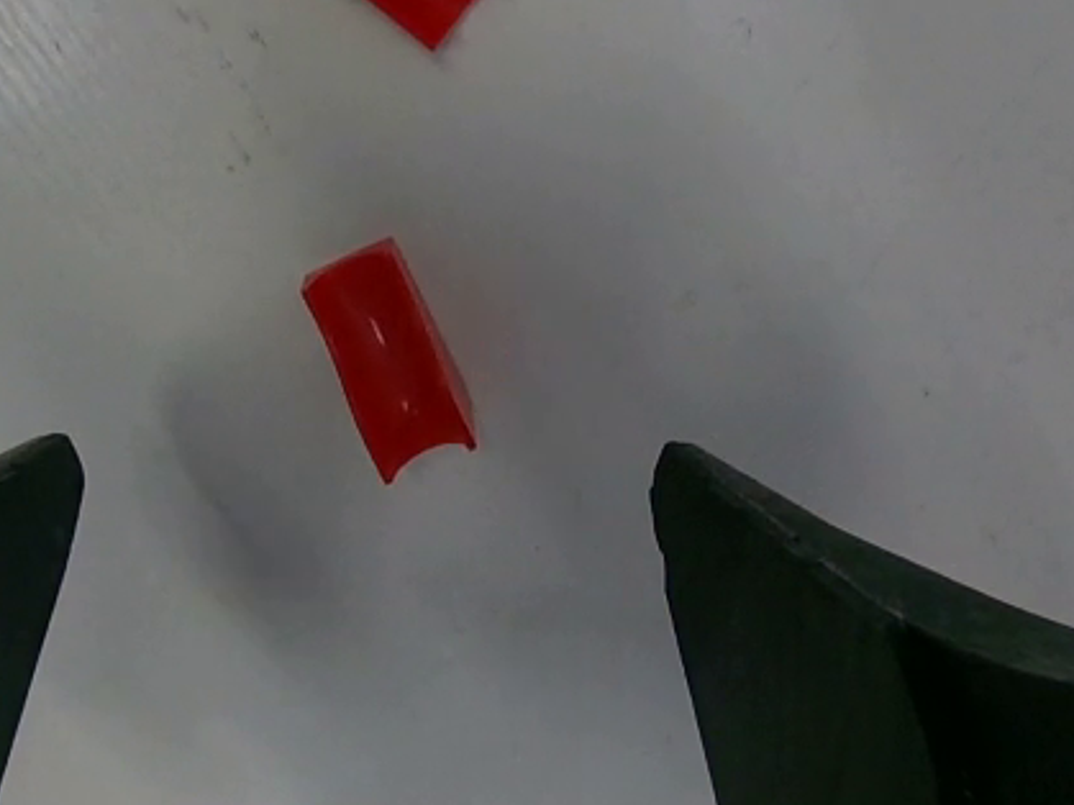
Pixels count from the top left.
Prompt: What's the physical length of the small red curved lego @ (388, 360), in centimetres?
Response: Around 3.4 centimetres.

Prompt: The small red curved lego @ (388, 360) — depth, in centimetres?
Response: Around 16.0 centimetres.

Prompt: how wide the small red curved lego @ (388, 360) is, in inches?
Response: Around 0.7 inches.

